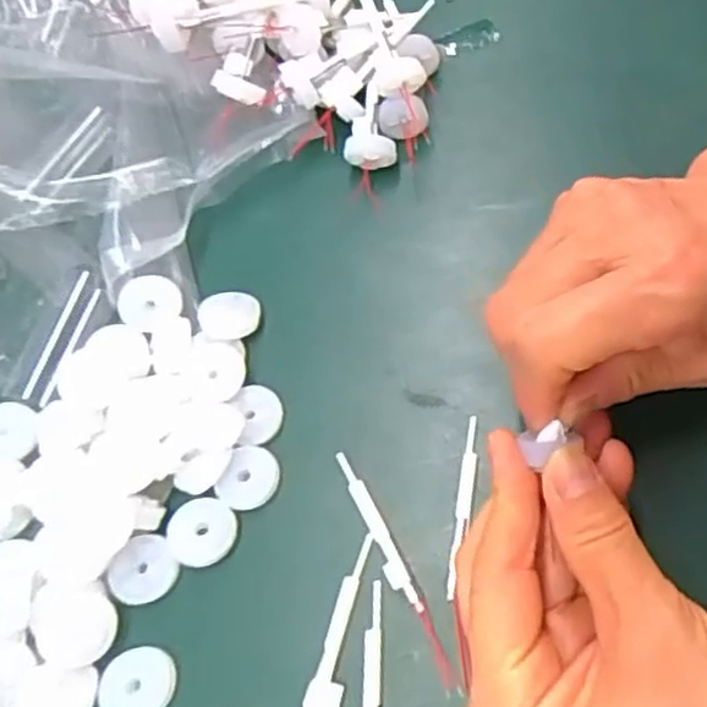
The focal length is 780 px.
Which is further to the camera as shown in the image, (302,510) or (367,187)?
(367,187)

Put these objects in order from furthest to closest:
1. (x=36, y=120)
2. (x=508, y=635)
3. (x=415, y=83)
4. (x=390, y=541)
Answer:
(x=36, y=120) → (x=415, y=83) → (x=390, y=541) → (x=508, y=635)

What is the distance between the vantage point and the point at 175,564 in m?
0.290

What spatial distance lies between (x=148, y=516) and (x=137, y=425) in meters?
0.031

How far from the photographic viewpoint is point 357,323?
1.023ft

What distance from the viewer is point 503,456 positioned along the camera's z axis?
0.229 metres

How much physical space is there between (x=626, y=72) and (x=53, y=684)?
0.313 m

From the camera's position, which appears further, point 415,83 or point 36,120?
point 36,120

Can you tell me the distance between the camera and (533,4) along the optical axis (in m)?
0.347

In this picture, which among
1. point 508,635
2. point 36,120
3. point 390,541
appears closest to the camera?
point 508,635

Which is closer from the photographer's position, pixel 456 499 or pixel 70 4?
pixel 456 499

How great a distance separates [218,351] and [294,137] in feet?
0.301

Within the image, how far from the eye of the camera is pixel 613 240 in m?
0.205

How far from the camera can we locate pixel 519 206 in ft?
1.021

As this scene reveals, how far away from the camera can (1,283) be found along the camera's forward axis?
1.112 feet

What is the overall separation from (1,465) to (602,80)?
279 mm

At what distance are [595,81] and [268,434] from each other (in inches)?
8.19

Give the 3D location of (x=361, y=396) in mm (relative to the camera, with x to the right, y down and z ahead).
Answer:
(6, 14, 302)

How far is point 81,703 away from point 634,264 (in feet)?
0.696

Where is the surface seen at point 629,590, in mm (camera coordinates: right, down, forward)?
(71, 60, 199)

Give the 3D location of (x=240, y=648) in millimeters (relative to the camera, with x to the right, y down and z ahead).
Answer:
(-31, 91, 282)

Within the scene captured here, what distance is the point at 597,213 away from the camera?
0.213m

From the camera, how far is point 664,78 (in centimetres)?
32.5
